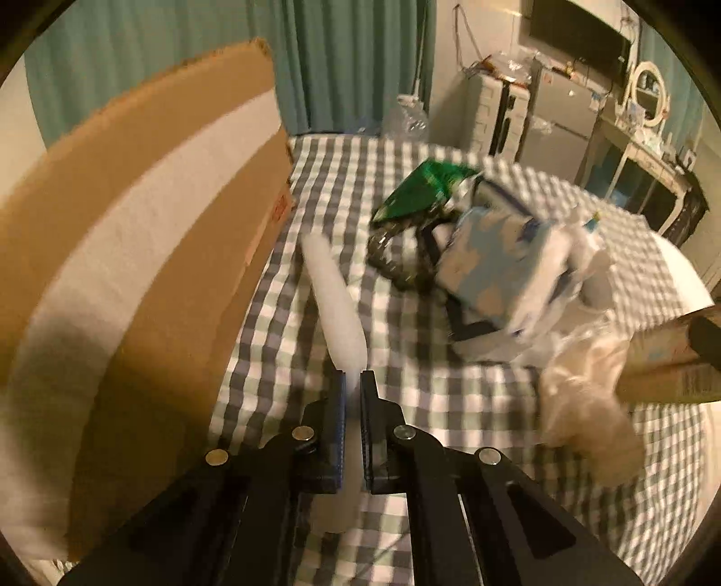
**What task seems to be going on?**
Picking up or moving an item on a cluttered table

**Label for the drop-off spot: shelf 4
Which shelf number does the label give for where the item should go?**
The label says it should go on shelf 4.

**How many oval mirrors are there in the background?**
There is one oval mirror.

**What is the distance between the camera and the blue-and-white tissue pack at pixel (491, 266)? Give it in centimetres. Just the number.**
11.7

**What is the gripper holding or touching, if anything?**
A long white stick-like object

**If I'm looking through this camera, how far away is the point at (355, 410)? Give it in centimetres. Just the number.**
11.3

**What distance separates the long white foam tube at pixel (336, 307) from the camera? Give it in centimetres. Just the number.**
14.3

